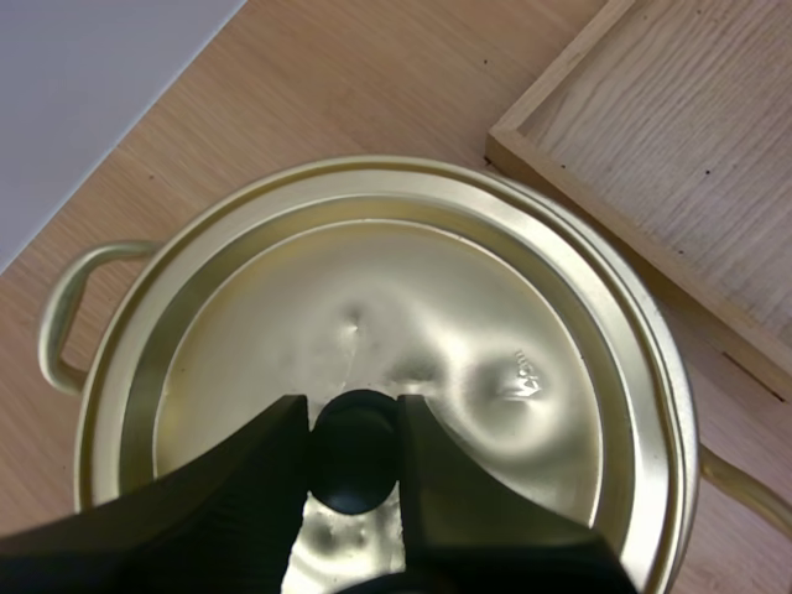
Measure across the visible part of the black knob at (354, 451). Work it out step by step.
Physical size ≈ 3.0 cm
Opposite edges: (354, 390), (354, 515)
Apparent size = 515 - 390 = 125 px
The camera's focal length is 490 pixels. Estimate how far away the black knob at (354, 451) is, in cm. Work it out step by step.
Depth = focal length * physical size / apparent size = 490 * 3.0 / 125 = 11.8 cm
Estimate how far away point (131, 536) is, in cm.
6.0
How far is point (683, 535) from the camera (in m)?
0.125
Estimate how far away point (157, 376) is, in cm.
14.9
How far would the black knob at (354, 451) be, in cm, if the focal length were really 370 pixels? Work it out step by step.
Depth = focal length * physical size / apparent size = 370 * 3.0 / 125 = 8.9 cm
